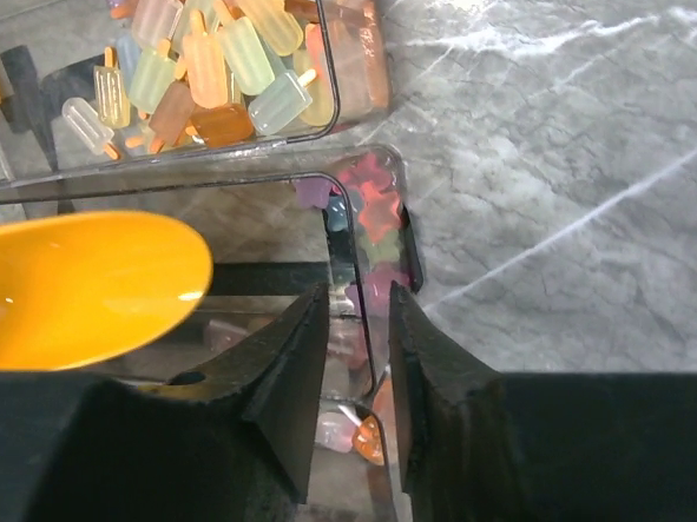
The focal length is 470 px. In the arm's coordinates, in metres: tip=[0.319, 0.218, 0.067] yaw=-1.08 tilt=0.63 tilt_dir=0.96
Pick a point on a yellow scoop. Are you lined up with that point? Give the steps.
Yellow scoop: pixel (85, 286)
Spot straight below the gripper: (400, 243)
Gap right in the image ≈ -0.099 m
Gap up in the image ≈ -0.006 m
Image right, in the arm's axes = (cos(yaw), sin(yaw)) = (cos(-1.08), sin(-1.08)) = (0.471, -0.882)
Image up, in the arm's axes = (-sin(yaw), cos(yaw)) = (0.882, 0.471)
Move = gap right * image right + gap up * image up = -0.099 * (0.471, -0.882) + (-0.006) * (0.882, 0.471) = (-0.052, 0.084) m
Goal = tip + move = (0.319, 0.218) + (-0.052, 0.084) = (0.267, 0.302) m
Length of the move = sqrt((-0.052)^2 + 0.084^2) = 0.099 m
Lined up (within 0.02 m)? 0.099 >= 0.02, so no
